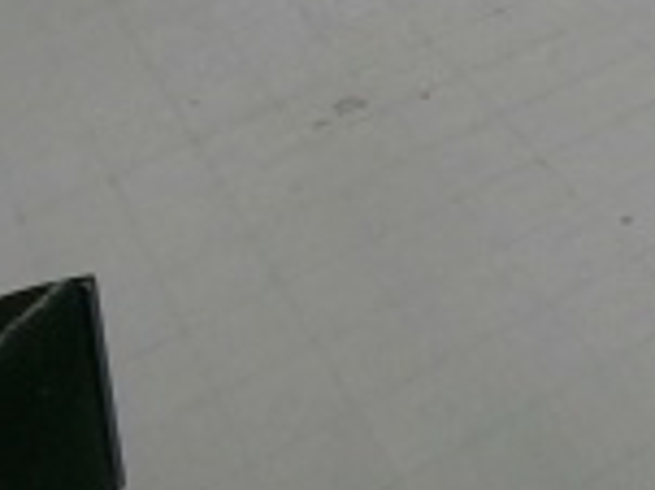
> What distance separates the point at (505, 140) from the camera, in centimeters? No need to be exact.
Around 24 centimeters
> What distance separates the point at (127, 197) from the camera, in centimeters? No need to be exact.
Around 25 centimeters
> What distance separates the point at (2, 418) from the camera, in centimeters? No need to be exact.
Around 8 centimeters
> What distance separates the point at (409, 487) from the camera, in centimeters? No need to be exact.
Around 18 centimeters
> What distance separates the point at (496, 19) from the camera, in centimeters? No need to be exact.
Around 27 centimeters
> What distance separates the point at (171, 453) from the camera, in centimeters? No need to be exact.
Around 20 centimeters
